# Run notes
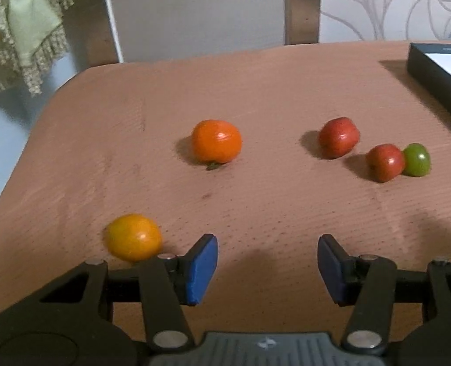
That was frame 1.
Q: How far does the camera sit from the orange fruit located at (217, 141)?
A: 25.9 cm
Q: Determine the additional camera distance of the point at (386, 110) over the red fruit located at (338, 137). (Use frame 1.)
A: 6.3 cm
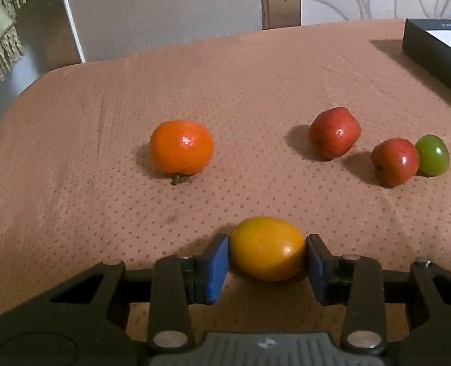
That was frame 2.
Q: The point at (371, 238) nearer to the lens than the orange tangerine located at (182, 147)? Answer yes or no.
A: yes
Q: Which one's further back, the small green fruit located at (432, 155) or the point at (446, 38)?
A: the point at (446, 38)
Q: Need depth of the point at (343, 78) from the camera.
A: 29.2 cm
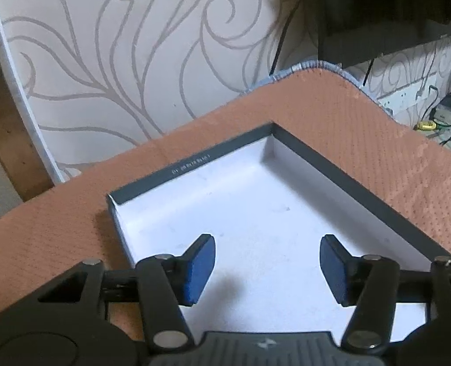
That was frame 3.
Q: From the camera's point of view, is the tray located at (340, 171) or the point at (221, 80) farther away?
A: the point at (221, 80)
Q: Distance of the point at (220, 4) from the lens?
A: 44.5 cm
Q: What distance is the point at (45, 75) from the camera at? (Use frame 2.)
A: 40.4 cm
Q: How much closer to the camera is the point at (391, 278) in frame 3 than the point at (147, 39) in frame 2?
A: 35.3 cm
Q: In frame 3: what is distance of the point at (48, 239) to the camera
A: 29.4 cm
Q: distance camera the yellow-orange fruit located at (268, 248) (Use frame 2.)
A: 13.8 cm
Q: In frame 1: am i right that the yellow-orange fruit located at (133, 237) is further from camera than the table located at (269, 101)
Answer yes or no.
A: no
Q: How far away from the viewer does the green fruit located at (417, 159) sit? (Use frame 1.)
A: 23.3 cm
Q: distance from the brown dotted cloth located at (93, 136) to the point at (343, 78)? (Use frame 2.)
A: 24.0 cm
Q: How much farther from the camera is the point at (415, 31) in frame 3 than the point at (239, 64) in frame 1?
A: 16.5 cm
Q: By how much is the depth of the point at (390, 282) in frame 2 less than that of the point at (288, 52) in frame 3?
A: 44.7 cm
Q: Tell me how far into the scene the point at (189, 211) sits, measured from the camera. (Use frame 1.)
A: 24.7 cm
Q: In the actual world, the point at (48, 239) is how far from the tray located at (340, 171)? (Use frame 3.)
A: 28.2 cm
